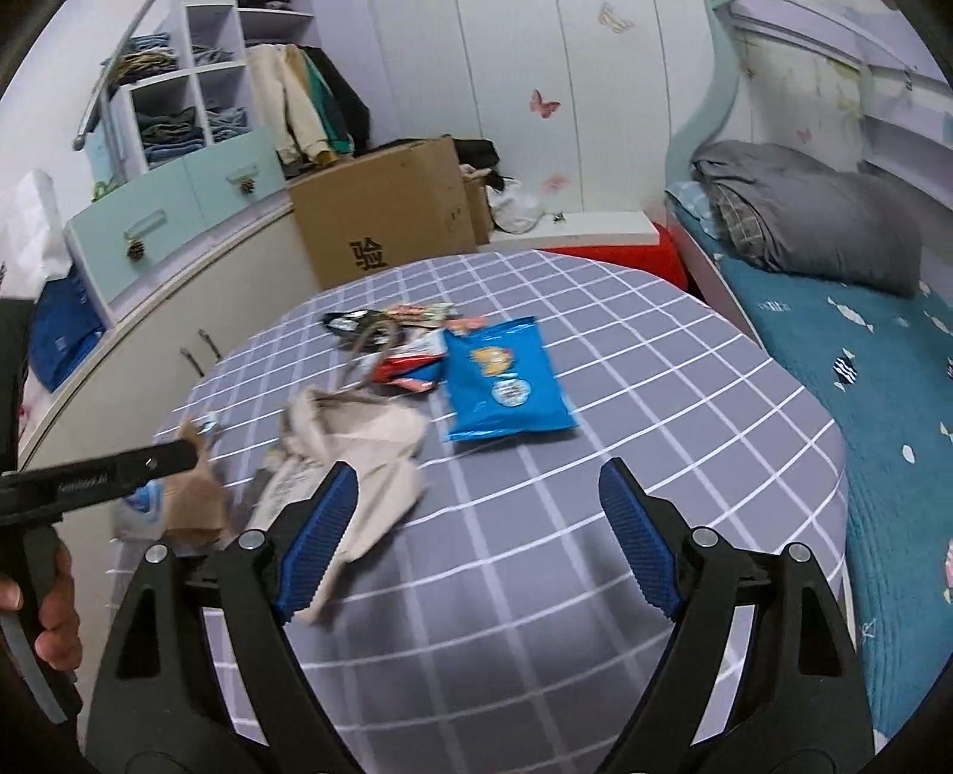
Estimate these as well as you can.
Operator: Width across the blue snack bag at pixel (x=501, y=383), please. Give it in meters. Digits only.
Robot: 0.066
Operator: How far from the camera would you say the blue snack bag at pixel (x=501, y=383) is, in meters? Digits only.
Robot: 0.212
